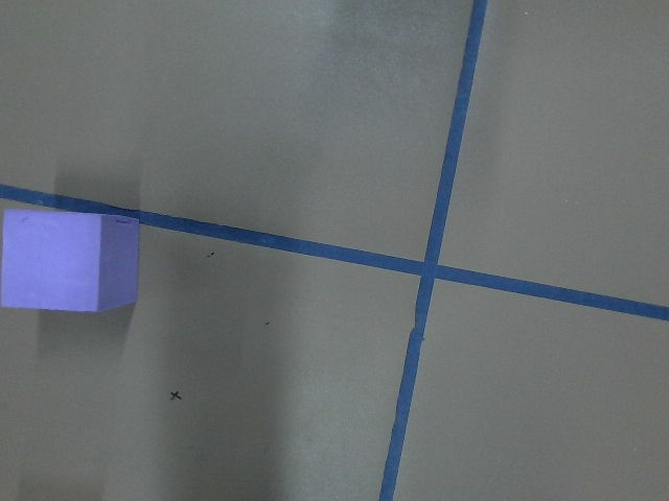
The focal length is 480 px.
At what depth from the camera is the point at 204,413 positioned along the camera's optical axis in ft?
1.178

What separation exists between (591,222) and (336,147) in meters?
0.200

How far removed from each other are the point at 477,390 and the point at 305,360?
5.15 inches

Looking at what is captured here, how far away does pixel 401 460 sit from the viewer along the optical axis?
1.192 feet

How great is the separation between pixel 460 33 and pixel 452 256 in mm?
165

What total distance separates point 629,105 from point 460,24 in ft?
0.464

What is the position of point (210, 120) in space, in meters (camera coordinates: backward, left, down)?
(-0.355, 0.092, -0.095)

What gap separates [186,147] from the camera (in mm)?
355

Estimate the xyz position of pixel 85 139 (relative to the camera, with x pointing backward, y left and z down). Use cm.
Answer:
(-35.3, 18.3, -8.0)

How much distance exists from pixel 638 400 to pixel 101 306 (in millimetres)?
390

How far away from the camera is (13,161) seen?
1.154ft

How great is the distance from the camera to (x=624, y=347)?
365mm

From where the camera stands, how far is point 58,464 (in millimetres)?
357

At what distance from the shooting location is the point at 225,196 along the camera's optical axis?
35.6 centimetres

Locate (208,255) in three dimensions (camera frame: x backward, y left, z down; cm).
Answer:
(-35.7, 9.4, 0.5)

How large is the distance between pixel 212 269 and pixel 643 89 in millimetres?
350

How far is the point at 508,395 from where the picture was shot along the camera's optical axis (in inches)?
14.34

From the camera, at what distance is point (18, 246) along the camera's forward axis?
0.958ft
